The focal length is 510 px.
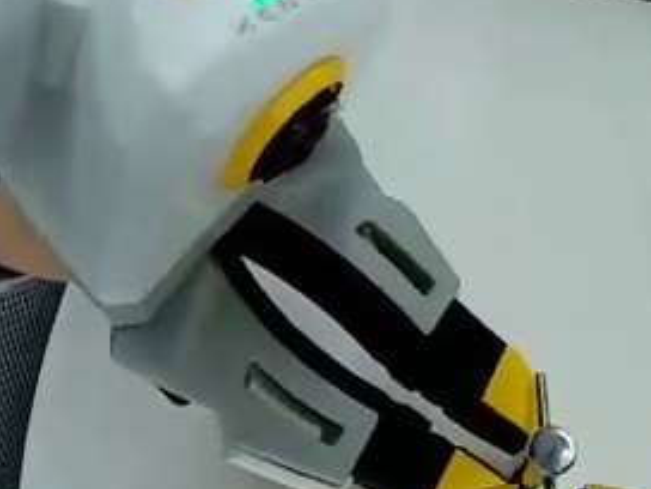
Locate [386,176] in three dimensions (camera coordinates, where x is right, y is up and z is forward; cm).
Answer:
(3.1, 3.5, 26.2)

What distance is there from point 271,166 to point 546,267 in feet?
0.579

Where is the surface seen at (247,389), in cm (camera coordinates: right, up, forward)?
(-1.9, -3.2, 11.2)

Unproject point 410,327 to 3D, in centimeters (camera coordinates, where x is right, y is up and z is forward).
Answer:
(2.2, -2.2, 13.3)

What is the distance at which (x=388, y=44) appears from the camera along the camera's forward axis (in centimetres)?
34.2

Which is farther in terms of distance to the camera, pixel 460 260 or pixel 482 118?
pixel 482 118

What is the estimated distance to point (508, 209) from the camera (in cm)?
24.1

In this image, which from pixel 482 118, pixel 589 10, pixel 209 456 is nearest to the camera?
pixel 209 456

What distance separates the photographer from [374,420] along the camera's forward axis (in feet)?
0.391

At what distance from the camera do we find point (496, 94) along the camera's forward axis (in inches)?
11.81

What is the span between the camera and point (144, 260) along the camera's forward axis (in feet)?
0.254

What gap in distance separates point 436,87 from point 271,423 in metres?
0.253

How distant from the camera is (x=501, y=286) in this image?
0.214 metres

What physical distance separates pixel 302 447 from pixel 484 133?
221mm

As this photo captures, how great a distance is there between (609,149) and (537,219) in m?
0.082

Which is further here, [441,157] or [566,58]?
[566,58]

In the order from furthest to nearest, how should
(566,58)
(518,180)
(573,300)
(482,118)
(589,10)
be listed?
(589,10) > (566,58) > (482,118) > (518,180) > (573,300)

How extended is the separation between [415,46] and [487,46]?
0.173ft

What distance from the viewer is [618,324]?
0.195 meters

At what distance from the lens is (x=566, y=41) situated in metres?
0.343

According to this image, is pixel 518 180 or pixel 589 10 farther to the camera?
pixel 589 10

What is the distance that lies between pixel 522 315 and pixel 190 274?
0.150 meters

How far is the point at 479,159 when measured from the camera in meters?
0.264
